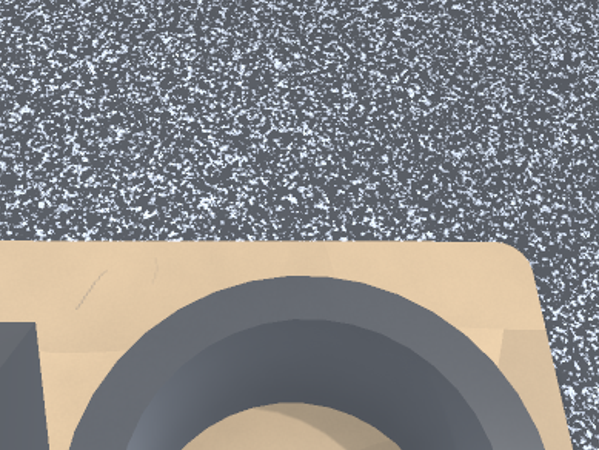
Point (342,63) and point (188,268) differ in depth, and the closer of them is point (188,268).
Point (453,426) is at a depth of eight inches.
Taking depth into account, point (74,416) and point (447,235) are five inches apart.
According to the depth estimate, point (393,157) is eleven inches from the camera.
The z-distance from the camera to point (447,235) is eleven inches.
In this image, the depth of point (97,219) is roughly ten inches.
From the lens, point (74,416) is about nine inches away.
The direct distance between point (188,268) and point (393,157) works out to three inches.
